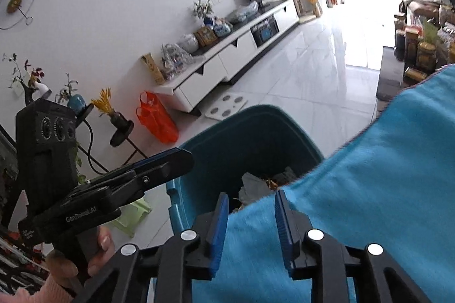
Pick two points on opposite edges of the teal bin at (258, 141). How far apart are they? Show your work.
Physical size ≈ 19.3 cm
Edge pixels: (168, 194), (301, 128)
Apparent size = √((301 - 168)² + (194 - 128)²) = 148 px
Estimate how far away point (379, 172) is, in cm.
12.3
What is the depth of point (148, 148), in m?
1.497
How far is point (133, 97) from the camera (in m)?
1.327
